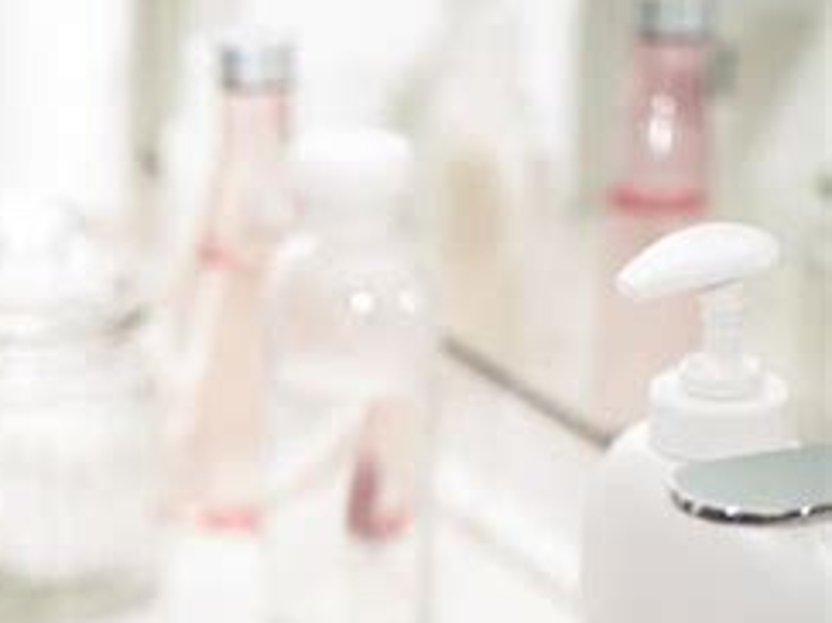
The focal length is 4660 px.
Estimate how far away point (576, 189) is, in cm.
142.3
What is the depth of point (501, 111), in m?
1.439
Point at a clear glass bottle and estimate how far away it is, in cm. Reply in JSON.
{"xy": [347, 412], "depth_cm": 134.3}
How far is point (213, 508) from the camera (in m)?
1.460
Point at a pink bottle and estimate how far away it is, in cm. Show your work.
Position in the image: (231, 292)
Endpoints: (207, 528), (258, 32)
Size in the image = sqrt((258 - 207)^2 + (528 - 32)^2) = 499 px
Real size ≈ 15.4 cm
Distance from the camera = focal length * real size / size in the image = 4660 * 15.4 / 499 = 143.8 cm
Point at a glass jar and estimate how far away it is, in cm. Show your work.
Position in the image: (32, 426)
Endpoints: (29, 207), (39, 621)
Size in the image = sqrt((39 - 29)^2 + (621 - 207)^2) = 414 px
Real size ≈ 12.4 cm
Distance from the camera = focal length * real size / size in the image = 4660 * 12.4 / 414 = 139.6 cm
